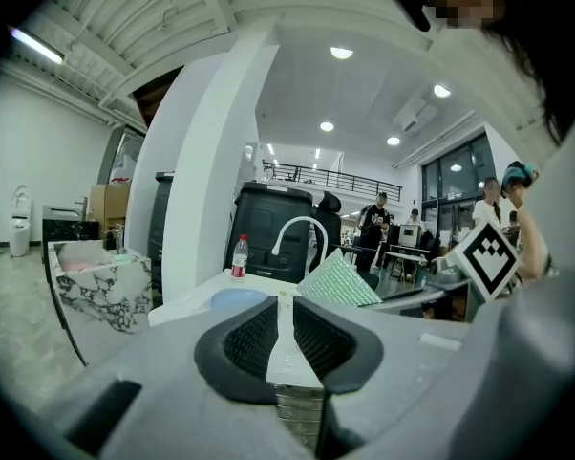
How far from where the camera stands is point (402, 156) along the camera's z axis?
5143 millimetres

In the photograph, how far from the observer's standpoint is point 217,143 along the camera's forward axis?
513 mm

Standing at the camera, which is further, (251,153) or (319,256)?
(251,153)

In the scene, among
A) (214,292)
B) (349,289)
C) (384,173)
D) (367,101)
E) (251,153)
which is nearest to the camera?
(349,289)

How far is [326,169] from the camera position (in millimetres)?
6162

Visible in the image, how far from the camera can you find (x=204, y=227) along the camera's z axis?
1.820 feet

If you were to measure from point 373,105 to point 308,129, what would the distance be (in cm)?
265.9

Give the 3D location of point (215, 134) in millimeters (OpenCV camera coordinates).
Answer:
(-310, -412, 513)

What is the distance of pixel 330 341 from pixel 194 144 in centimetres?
77.4

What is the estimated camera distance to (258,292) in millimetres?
587

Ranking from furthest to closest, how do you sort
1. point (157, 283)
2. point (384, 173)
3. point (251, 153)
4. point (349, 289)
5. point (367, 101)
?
point (384, 173) → point (367, 101) → point (251, 153) → point (157, 283) → point (349, 289)

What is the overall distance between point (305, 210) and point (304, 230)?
0.137 meters

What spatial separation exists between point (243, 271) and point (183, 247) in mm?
279

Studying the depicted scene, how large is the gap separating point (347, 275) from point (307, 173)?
662.2cm

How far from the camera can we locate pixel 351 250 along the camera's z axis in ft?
3.327

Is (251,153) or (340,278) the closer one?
(340,278)

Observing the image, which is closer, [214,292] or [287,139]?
[214,292]

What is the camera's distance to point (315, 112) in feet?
14.142

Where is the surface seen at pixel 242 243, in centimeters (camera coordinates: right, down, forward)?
(-20.2, 6.0, 62.4)

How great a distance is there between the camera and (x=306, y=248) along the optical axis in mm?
986

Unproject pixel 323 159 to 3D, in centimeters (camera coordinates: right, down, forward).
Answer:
(163.8, -321.7, 606.9)

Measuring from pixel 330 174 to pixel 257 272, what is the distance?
630.6cm

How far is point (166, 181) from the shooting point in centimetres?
88.6
